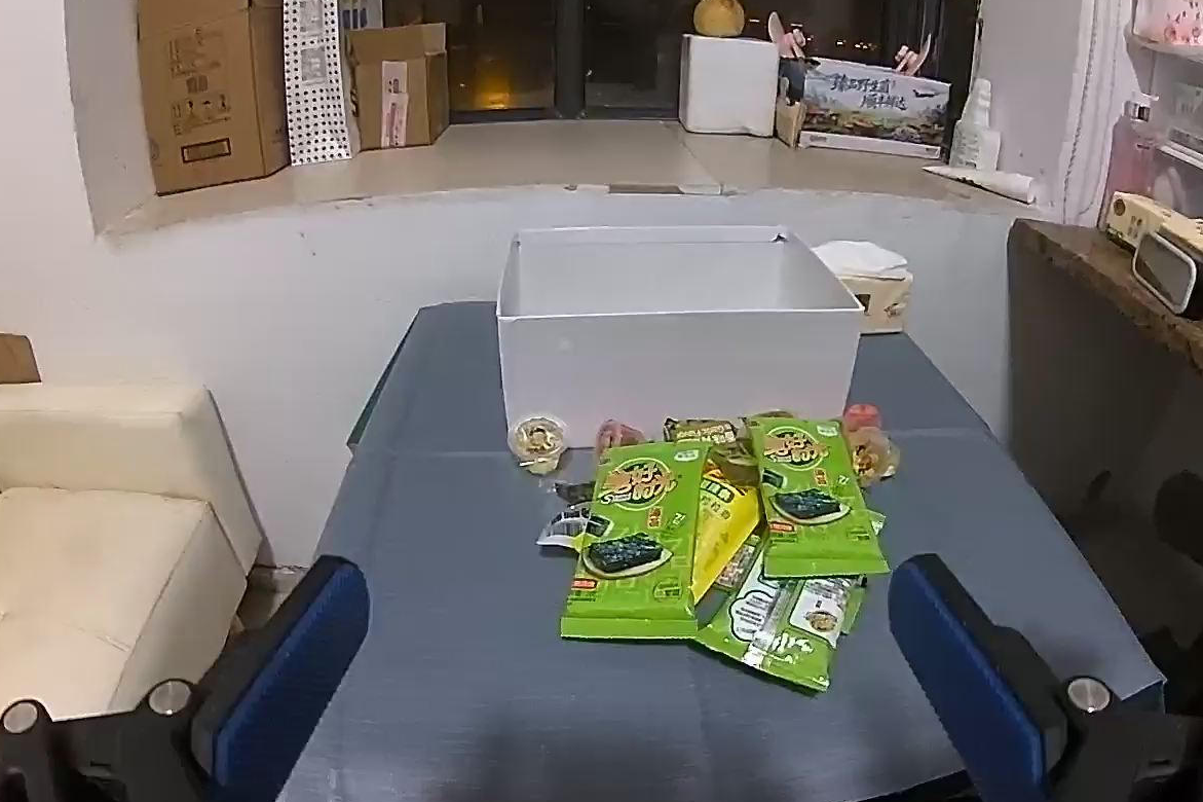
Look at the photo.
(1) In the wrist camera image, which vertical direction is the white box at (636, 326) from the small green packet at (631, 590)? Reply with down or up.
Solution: Up
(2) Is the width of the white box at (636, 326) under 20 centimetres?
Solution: No
